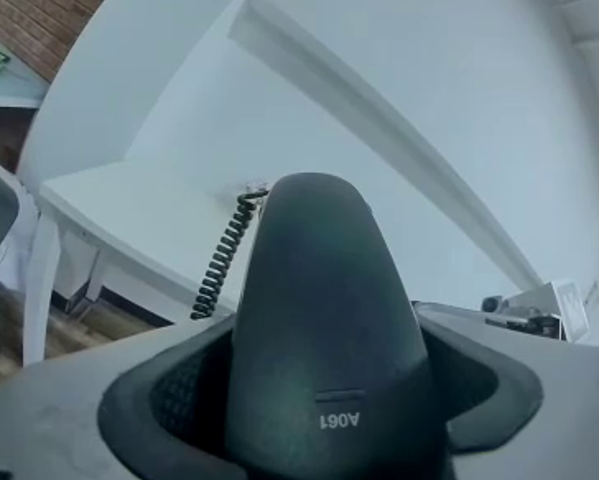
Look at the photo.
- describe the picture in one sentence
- A wide-angle wrist-camera view of a large dark tapered object in front of pale desk surfaces and a white wall, with a wood-look floor at lower left.
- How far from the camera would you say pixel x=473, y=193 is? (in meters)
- It's 1.087 m away.
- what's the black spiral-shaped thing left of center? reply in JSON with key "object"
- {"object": "coiled cord"}
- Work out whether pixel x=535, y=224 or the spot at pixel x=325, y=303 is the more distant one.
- That's pixel x=535, y=224.
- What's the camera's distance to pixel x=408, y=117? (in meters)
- Depth: 0.858 m.
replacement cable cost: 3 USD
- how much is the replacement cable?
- 3 USD
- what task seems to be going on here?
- unclear, maybe handling something at a desk
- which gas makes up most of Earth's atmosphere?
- nitrogen
